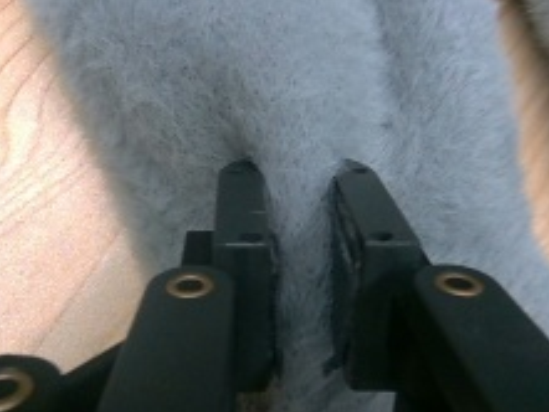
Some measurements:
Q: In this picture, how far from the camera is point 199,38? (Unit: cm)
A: From the viewpoint of this photo, point 199,38 is 11.5 cm away.
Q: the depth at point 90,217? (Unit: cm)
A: From the lens, point 90,217 is about 12.2 cm away.
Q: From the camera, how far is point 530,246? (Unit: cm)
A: Measured from the camera, point 530,246 is 12.4 cm away.
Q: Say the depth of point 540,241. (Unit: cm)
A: Point 540,241 lies at roughly 13.4 cm from the camera.
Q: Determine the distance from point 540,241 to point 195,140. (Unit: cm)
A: The 3D distance between point 540,241 and point 195,140 comes to 8.7 cm.
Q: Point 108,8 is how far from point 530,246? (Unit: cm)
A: The straight-line distance between point 530,246 and point 108,8 is 10.9 cm.
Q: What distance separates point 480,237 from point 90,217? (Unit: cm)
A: Straight-line distance, point 480,237 to point 90,217: 8.8 cm.
